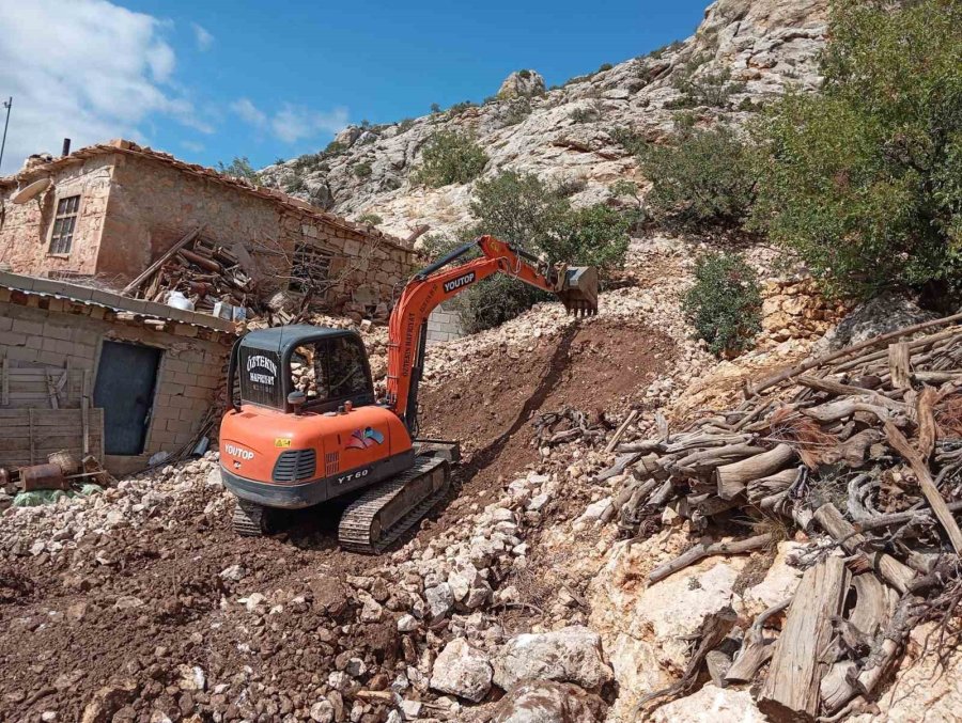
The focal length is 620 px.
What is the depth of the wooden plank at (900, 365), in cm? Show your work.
Edge pixels: (899, 341), (903, 390)
Physical size ≈ 38.5 cm
Size in the image = √((903 − 899)² + (390 − 341)²) = 49 px
Distance = focal length × physical size / size in the image = 620 × 38.5 / 49 = 487.1 cm
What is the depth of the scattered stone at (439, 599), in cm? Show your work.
Edge pixels: (430, 587), (441, 620)
Physical size ≈ 28.0 cm
Size in the image = √((441 − 430)² + (620 − 587)²) = 35 px
Distance = focal length × physical size / size in the image = 620 × 28.0 / 35 = 496.0 cm
